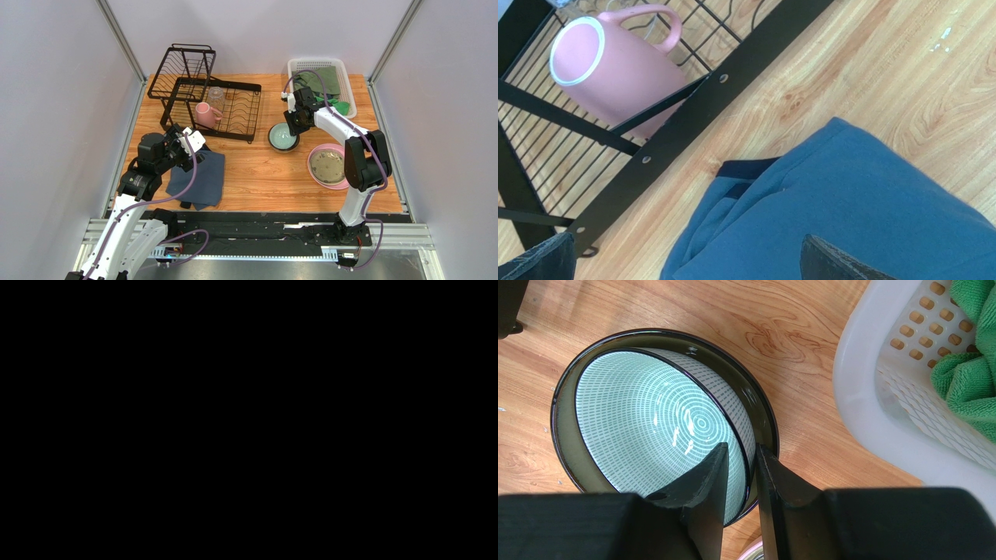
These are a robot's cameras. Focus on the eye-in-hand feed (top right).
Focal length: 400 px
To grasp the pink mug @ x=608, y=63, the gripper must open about 4.0 in.
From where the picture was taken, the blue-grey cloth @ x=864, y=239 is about 10.8 in away.
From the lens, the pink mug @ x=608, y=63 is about 12.1 in away.
